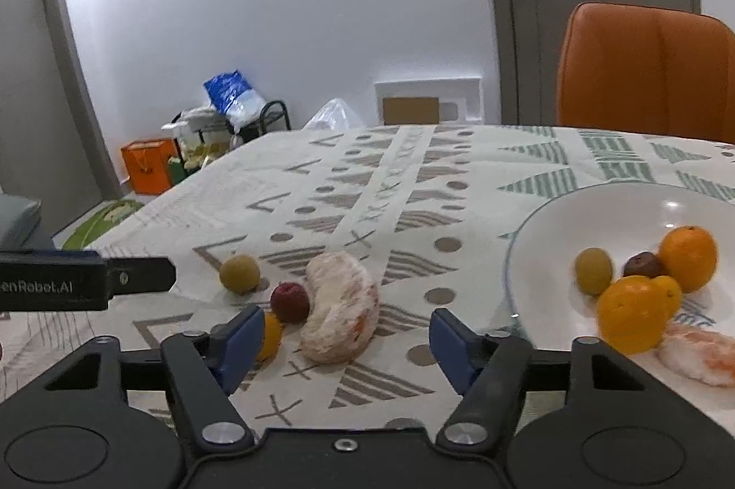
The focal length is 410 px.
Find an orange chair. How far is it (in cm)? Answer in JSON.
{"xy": [661, 72], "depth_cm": 55.0}
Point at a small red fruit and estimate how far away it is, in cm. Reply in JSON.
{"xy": [289, 301], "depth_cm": 24.0}
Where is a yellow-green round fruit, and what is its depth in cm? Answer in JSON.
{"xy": [238, 274], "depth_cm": 27.0}
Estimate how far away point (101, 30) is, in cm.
217.3
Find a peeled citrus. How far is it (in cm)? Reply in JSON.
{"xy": [339, 310], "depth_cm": 22.4}
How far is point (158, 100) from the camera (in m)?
2.264
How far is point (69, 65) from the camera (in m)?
2.101
